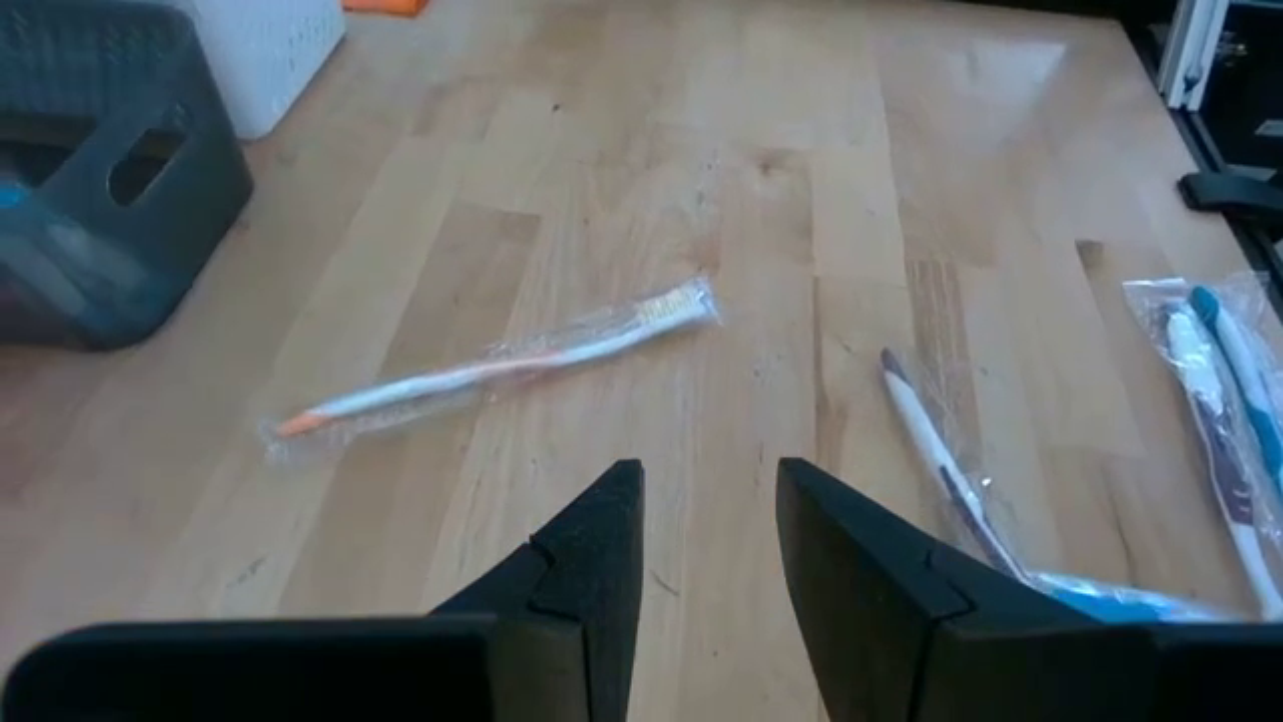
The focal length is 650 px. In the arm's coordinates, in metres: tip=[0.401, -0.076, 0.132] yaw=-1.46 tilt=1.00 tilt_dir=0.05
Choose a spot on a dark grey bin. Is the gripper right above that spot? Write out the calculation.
Dark grey bin: at (127, 183)
Where the gripper would land: (644, 666)
Offset right in the image ≈ -0.216 m
Offset up in the image ≈ 0.167 m
Image right, in the arm's axes = (cos(yaw), sin(yaw)) = (cos(-1.46), sin(-1.46)) = (0.111, -0.994)
Image up, in the arm's axes = (-sin(yaw), cos(yaw)) = (0.994, 0.111)
Move = offset right · image right + offset up · image up = -0.216 · (0.111, -0.994) + 0.167 · (0.994, 0.111) = (0.142, 0.233) m
New position = tip + move = (0.401, -0.076) + (0.142, 0.233) = (0.543, 0.157) m
Length of the move = √(0.142² + 0.233²) = 0.273 m
Lined up (within 0.02 m)? 0.273 ≥ 0.02, so no
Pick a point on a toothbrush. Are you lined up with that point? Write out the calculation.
Toothbrush: at (1195, 357)
Where the gripper would land: (644, 666)
Offset right in the image ≈ 0.251 m
Offset up in the image ≈ 0.129 m
Image right, in the arm's axes = (cos(yaw), sin(yaw)) = (cos(-1.46), sin(-1.46)) = (0.111, -0.994)
Image up, in the arm's axes = (-sin(yaw), cos(yaw)) = (0.994, 0.111)
Move = offset right · image right + offset up · image up = 0.251 · (0.111, -0.994) + 0.129 · (0.994, 0.111) = (0.156, -0.235) m
New position = tip + move = (0.401, -0.076) + (0.156, -0.235) = (0.557, -0.311) m
Length of the move = √(0.156² + (-0.235)²) = 0.282 m
Lined up (within 0.02 m)? 0.282 ≥ 0.02, so no
